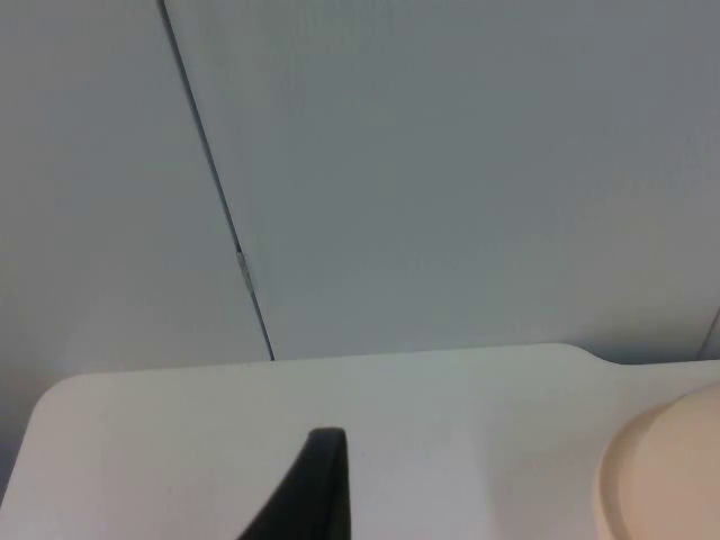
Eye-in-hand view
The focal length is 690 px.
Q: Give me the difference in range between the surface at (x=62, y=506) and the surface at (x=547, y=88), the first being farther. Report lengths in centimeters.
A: 12.9 centimetres
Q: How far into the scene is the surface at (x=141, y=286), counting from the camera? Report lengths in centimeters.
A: 55.6 centimetres
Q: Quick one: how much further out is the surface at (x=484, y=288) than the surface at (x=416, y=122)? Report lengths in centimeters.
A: 12.8 centimetres
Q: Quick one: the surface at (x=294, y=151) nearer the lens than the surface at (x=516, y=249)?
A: yes
